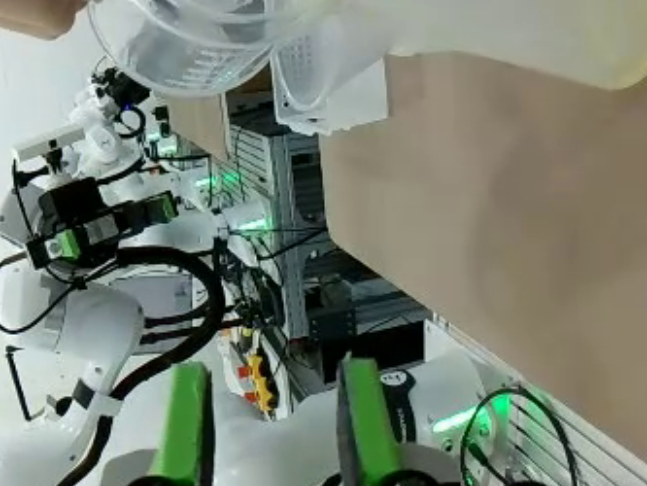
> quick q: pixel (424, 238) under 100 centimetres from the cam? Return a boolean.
true
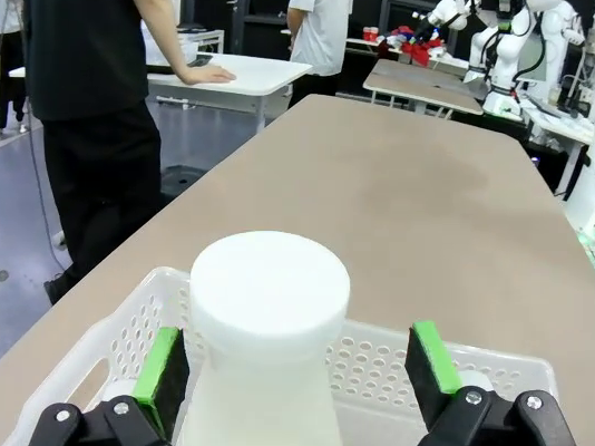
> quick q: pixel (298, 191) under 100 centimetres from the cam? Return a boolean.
true
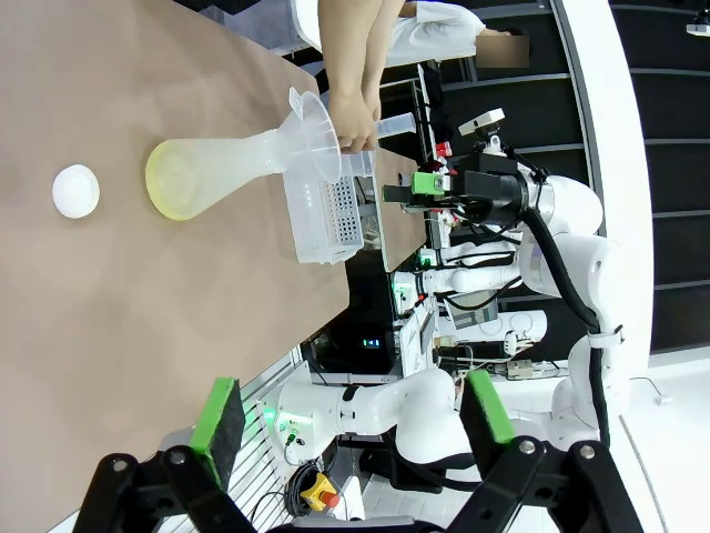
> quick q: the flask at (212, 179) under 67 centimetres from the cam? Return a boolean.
true
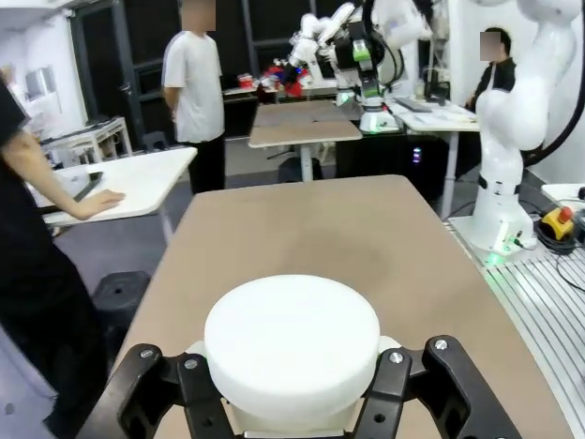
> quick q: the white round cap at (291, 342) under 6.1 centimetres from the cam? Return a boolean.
false
